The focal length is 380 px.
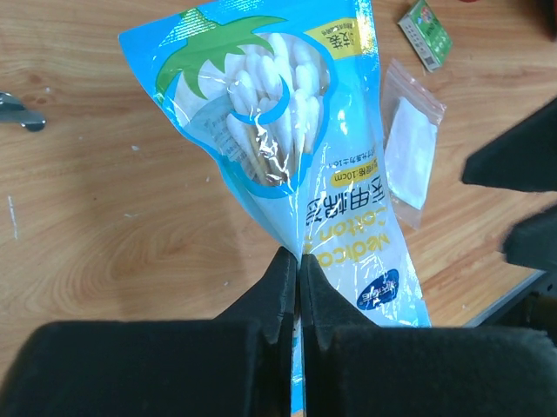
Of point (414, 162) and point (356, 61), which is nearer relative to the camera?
point (356, 61)

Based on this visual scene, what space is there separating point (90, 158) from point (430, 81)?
0.318 m

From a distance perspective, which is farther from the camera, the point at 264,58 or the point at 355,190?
the point at 355,190

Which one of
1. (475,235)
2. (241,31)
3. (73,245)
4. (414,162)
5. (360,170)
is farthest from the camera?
(475,235)

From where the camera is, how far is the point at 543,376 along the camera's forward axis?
0.030 metres

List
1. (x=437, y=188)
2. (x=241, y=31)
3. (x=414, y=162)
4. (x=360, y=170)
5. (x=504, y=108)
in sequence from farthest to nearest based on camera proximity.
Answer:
(x=504, y=108)
(x=437, y=188)
(x=414, y=162)
(x=360, y=170)
(x=241, y=31)

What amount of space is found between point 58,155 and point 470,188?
382 millimetres

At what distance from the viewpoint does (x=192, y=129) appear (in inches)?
4.44

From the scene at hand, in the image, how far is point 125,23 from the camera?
0.225 m

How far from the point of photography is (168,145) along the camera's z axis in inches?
9.29

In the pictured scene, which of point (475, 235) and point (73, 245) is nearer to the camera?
point (73, 245)

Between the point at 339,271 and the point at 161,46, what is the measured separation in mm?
103

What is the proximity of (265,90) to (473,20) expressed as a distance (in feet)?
1.359

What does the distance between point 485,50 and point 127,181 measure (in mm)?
422

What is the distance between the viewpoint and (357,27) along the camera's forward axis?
0.133 metres

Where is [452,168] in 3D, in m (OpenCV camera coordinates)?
(0.184, -0.042, 0.385)

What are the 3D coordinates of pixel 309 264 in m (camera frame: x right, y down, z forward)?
(0.010, 0.018, 0.123)

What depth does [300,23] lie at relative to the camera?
0.408ft

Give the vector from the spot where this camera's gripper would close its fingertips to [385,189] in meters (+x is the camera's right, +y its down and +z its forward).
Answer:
(0.037, -0.028, 0.005)

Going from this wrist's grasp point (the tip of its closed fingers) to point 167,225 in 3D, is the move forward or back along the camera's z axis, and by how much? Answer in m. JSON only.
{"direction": "forward", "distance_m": 0.085}

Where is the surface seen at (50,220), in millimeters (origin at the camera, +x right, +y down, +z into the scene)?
(-120, 6, 203)

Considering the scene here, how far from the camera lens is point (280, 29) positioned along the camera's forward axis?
0.399 feet

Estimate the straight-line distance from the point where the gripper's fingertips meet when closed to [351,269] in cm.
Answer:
2.4

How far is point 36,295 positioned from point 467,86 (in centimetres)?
43.3

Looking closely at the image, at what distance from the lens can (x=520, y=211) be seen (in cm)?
45.7

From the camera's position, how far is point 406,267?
0.553ft

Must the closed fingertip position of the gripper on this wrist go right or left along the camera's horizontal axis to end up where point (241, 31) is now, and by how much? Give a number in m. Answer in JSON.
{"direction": "left", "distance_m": 0.019}
